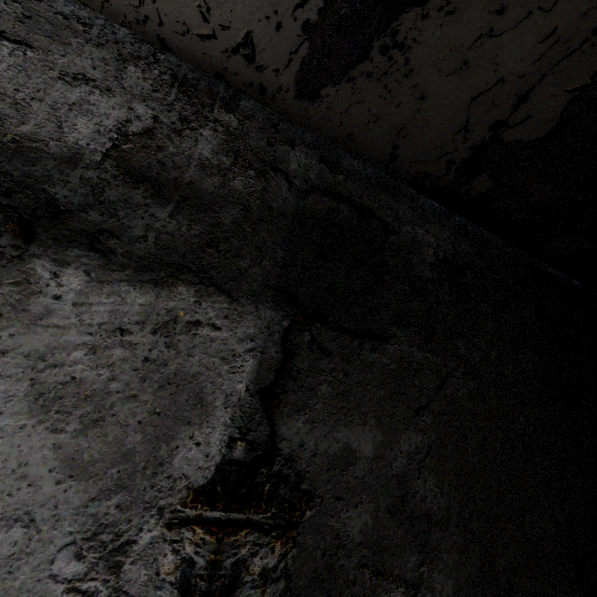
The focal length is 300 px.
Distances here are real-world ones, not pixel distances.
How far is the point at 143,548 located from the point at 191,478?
34cm

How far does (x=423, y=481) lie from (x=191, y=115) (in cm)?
329

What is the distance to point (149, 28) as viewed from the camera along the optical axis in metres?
2.25

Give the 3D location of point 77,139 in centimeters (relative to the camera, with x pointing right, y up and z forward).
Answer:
(-140, 101, 189)

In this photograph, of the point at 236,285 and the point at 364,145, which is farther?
the point at 364,145

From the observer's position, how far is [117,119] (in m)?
2.04

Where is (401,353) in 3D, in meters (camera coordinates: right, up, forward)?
(0.86, -0.46, 2.50)

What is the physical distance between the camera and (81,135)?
1.91 meters

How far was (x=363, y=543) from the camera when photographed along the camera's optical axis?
1915mm

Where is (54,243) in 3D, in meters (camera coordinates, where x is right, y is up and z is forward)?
(-1.37, 0.31, 1.68)

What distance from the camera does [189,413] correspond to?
171cm

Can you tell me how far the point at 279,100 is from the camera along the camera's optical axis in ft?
8.46

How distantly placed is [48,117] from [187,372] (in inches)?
71.2

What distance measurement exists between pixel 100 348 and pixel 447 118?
303 cm

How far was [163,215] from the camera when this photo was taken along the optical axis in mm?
1984

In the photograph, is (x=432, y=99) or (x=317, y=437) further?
(x=432, y=99)

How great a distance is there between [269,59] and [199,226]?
1438 mm

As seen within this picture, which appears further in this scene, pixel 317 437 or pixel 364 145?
pixel 364 145

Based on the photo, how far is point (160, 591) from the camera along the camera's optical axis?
56.9 inches

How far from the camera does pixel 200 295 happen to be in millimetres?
1935

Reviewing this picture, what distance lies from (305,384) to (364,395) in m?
0.49
